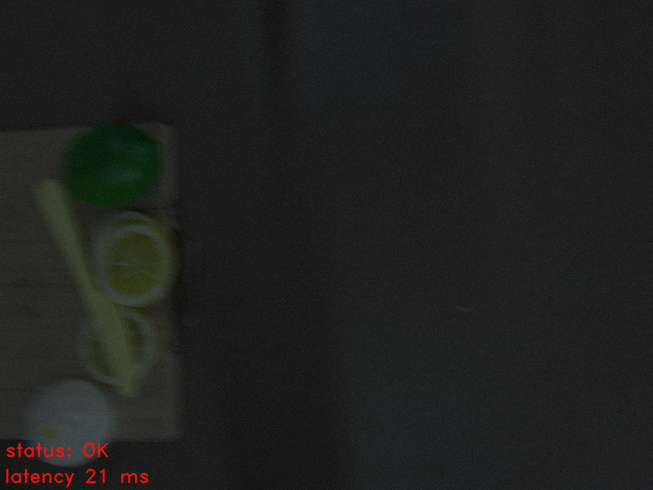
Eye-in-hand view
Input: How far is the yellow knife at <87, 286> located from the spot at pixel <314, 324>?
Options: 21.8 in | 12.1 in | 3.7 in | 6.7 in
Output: 6.7 in
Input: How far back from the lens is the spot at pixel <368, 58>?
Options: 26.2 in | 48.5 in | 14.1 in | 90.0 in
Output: 14.1 in
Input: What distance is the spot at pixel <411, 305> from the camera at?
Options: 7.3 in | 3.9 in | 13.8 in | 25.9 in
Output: 13.8 in
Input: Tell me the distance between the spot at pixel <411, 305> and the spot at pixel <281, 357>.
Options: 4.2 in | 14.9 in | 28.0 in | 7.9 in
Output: 4.2 in
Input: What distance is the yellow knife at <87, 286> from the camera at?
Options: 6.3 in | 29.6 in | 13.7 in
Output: 13.7 in
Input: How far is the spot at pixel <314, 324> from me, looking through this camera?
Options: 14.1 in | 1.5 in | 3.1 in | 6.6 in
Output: 14.1 in
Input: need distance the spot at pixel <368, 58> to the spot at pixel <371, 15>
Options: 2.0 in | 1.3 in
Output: 1.3 in
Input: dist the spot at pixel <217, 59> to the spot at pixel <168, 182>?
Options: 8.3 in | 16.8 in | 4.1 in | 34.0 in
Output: 4.1 in
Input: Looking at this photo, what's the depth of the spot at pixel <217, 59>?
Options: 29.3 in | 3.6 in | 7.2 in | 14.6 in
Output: 14.6 in
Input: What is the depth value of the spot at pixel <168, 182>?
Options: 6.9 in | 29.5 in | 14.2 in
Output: 14.2 in
